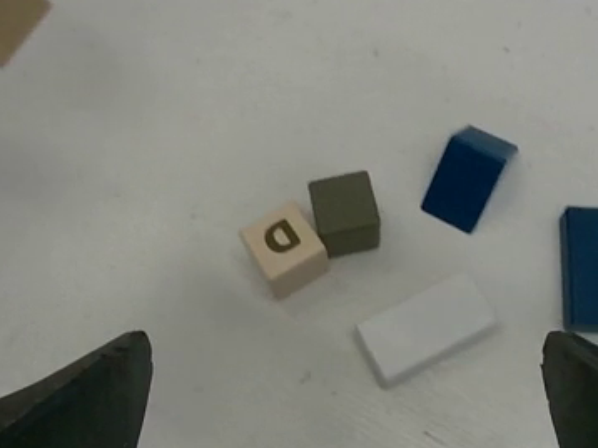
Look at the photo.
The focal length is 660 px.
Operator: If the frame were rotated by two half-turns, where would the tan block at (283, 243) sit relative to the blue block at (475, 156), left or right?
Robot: left
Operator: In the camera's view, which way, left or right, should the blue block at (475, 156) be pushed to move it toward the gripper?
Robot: left
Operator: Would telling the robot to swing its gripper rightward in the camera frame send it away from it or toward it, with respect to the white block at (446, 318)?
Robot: toward it
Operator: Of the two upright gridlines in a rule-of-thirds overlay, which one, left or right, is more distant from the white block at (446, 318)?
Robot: left
